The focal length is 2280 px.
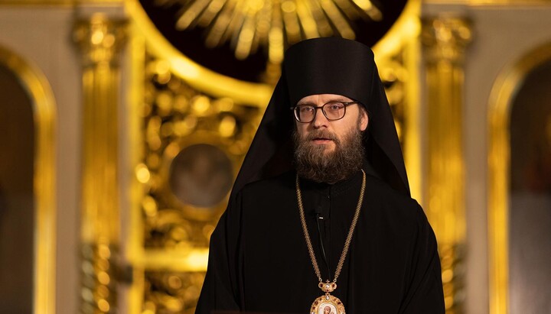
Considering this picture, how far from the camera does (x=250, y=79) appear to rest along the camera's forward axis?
14.3 m

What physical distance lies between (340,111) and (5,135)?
6.68m

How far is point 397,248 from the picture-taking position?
7802 mm

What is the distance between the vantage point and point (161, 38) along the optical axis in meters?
14.3

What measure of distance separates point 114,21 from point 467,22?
7.13ft

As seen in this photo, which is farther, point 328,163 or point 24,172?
point 24,172

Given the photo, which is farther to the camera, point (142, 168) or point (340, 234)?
point (142, 168)

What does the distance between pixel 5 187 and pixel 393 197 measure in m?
6.40

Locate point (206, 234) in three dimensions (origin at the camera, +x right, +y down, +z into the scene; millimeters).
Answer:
(-430, 480, 14153)

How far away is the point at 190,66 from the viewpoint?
14.3 meters

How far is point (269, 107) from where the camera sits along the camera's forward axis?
26.8ft

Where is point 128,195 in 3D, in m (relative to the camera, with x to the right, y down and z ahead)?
(-0.90, 0.23, 13.96)

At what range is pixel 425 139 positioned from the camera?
14.0 metres

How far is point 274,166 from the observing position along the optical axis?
832 centimetres

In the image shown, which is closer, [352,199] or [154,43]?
[352,199]

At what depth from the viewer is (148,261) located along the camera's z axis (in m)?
14.0

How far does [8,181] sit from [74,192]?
44cm

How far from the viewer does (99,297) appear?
44.9ft

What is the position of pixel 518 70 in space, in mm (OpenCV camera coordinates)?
(1502, -535, 14100)

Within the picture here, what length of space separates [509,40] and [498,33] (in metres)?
0.08

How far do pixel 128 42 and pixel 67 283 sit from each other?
1558 millimetres
